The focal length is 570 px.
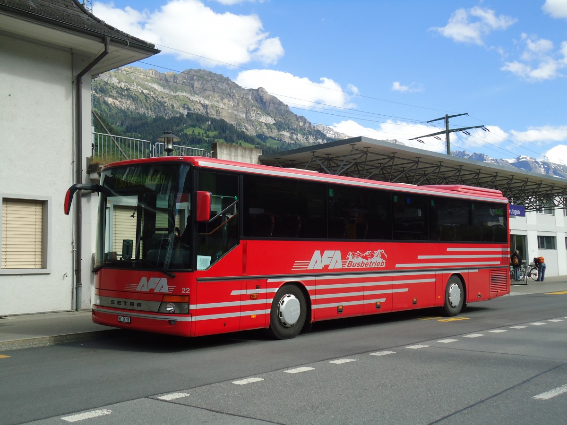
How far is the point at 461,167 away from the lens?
86.0 feet

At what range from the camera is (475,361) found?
8.29 metres

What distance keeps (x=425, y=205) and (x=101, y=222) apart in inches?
317

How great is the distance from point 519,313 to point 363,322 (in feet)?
17.4

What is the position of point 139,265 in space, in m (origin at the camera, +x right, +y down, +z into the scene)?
(-2.35, 0.87, 9.27)

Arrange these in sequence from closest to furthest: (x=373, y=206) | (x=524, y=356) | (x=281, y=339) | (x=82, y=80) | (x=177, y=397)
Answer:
1. (x=177, y=397)
2. (x=524, y=356)
3. (x=281, y=339)
4. (x=373, y=206)
5. (x=82, y=80)

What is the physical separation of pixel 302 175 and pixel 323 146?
9212mm

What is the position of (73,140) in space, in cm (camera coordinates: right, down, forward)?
(-541, -185, 1462)

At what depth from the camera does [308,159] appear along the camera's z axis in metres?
22.2

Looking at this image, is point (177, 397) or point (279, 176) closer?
point (177, 397)

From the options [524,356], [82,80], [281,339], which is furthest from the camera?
[82,80]

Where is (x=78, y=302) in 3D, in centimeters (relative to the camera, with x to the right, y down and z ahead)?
(-514, 226, 1421)

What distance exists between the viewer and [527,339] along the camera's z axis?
419 inches

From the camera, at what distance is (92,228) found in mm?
15008

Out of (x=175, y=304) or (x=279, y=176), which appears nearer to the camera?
(x=175, y=304)

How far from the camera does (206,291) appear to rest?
909cm

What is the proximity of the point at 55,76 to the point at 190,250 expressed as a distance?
8.05m

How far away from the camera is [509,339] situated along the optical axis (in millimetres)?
10719

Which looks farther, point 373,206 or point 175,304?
point 373,206

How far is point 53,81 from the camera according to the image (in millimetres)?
14352

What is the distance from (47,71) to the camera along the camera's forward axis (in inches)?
561

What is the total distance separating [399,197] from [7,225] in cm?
927

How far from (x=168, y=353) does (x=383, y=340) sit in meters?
3.97
